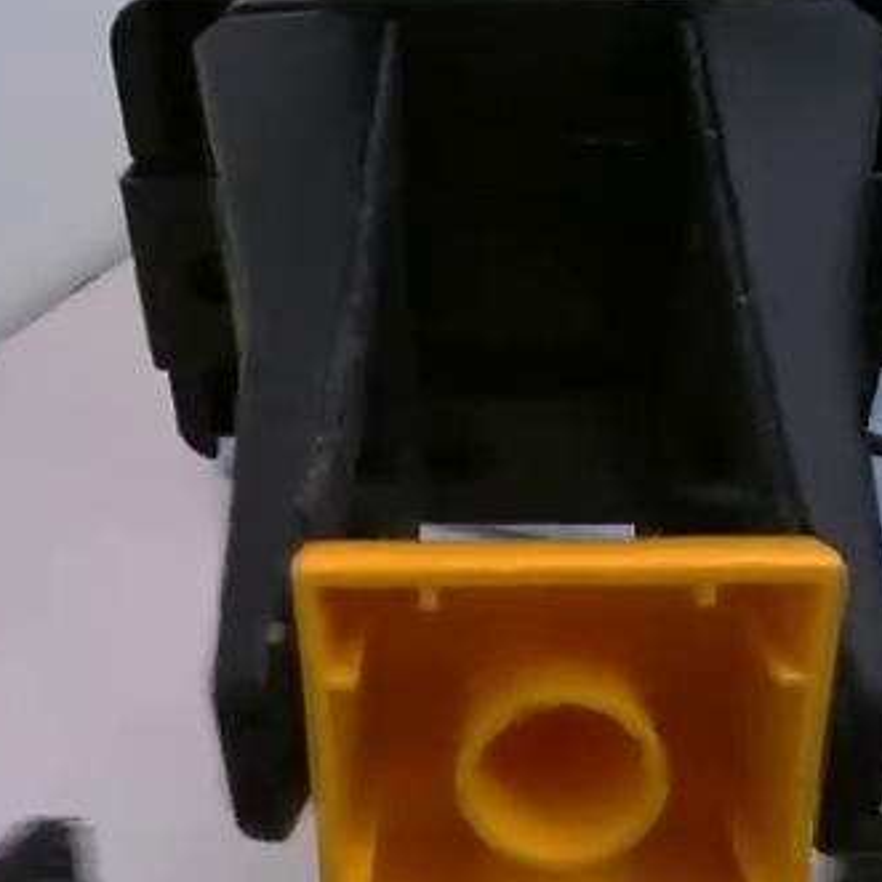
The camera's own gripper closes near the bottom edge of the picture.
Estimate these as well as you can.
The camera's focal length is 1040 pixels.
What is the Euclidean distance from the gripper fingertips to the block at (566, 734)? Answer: 0.029 m
